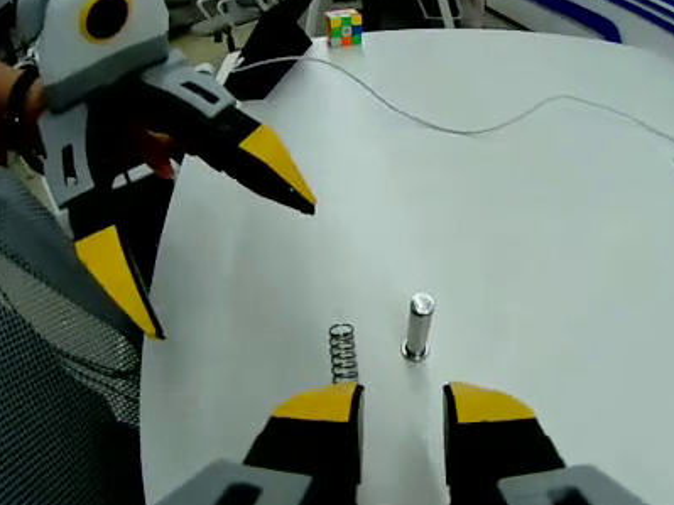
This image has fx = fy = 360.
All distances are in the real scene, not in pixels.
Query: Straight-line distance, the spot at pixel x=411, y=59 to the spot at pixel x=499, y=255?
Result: Roughly 38.1 cm in a straight line.
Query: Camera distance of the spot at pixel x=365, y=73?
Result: Looks like 45.6 cm.
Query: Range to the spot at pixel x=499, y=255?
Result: Roughly 24.1 cm.
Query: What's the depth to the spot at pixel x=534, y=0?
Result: Depth: 237.7 cm.
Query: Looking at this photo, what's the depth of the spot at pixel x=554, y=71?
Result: Approximately 44.3 cm.
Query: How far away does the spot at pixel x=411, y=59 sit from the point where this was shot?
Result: Depth: 47.8 cm.
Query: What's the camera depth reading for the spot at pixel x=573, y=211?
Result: It's roughly 25.7 cm from the lens.
